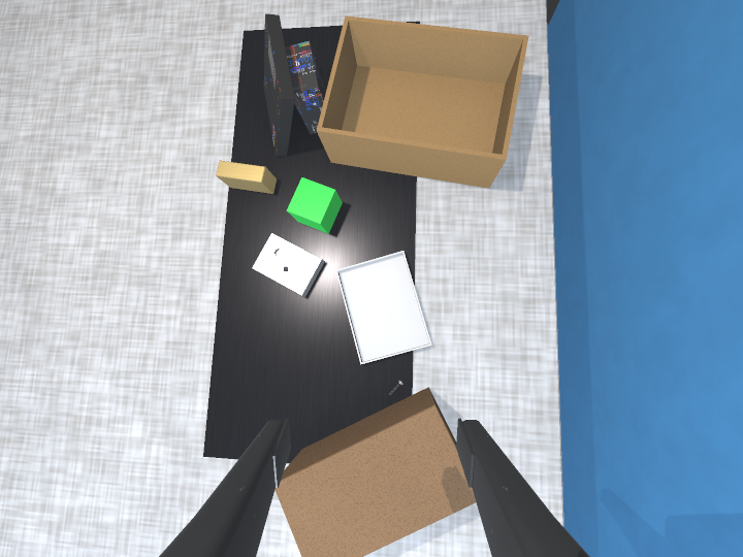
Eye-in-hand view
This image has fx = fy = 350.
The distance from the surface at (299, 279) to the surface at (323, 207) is 3.3 inches.
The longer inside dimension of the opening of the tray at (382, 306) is 4.2 inches.
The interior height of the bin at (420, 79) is 2.6 inches.
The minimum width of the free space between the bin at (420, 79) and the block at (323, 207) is 1.7 inches.
